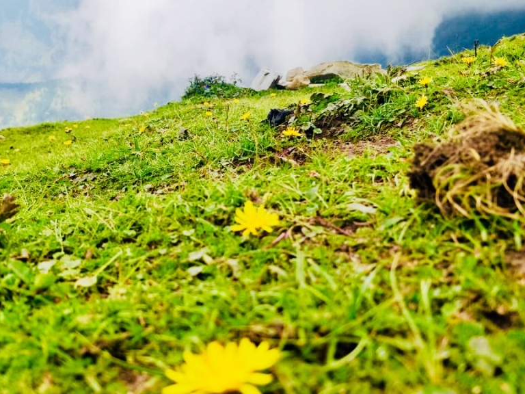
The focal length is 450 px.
1. Check which of the rock at pixel [342, 71] and the yellow flower at pixel [254, 219] is farther from the camera.
Options: the yellow flower | the rock
the rock
2. Check which of pixel [344, 334] and pixel [484, 150] is farther from the camera.
Options: pixel [484, 150] | pixel [344, 334]
pixel [484, 150]
3. Check which of pixel [475, 160] and pixel [282, 327] is farther from the camera.
Options: pixel [282, 327] | pixel [475, 160]
pixel [475, 160]
